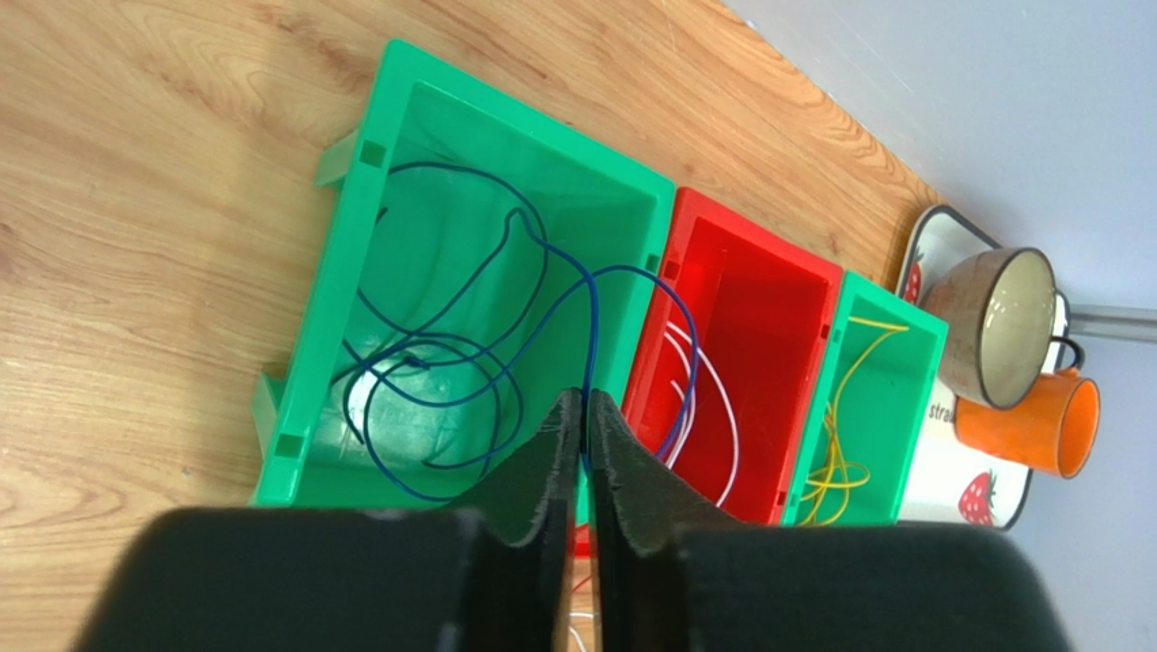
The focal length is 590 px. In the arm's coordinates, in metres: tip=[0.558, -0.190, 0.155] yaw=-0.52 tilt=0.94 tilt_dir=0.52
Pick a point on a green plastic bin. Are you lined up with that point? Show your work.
Green plastic bin: pixel (439, 118)
Where the gripper would land if it went straight down: (412, 342)
Gap right in the picture ≈ -0.005 m (measured parallel to the ground, though from here the point appears right of the landing spot)
Gap up in the picture ≈ 0.086 m
Picture right, in the arm's axes = (cos(yaw), sin(yaw)) = (cos(-0.52), sin(-0.52)) = (0.868, -0.497)
Picture up, in the arm's axes = (-sin(yaw), cos(yaw)) = (0.497, 0.868)
Move = gap right × picture right + gap up × picture up = -0.005 × (0.868, -0.497) + 0.086 × (0.497, 0.868) = (0.038, 0.077) m
New position = tip + move = (0.558, -0.190) + (0.038, 0.077) = (0.596, -0.113) m
Distance to move = √(0.038² + 0.077²) = 0.086 m
Lined up (within 0.02 m)? 0.086 ≥ 0.02, so no
